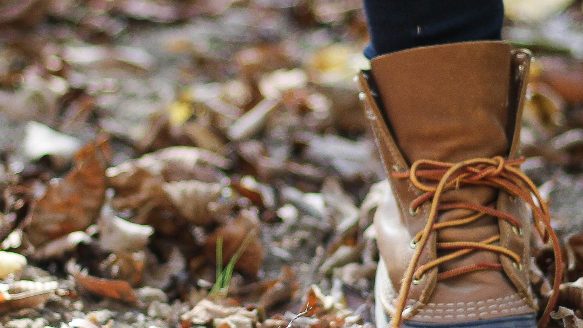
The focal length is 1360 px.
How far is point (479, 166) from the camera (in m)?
0.807
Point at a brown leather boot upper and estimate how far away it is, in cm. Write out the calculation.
Position in the image: (437, 140)
Edge pixels: (443, 46), (461, 319)
Size in the image = √((461 - 443)² + (319 - 46)²) = 274 px
Physical size ≈ 16.1 cm
Distance from the camera = focal length · physical size / size in the image = 1360 · 16.1 / 274 = 79.9 cm
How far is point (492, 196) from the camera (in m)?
0.818
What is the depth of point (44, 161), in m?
1.089
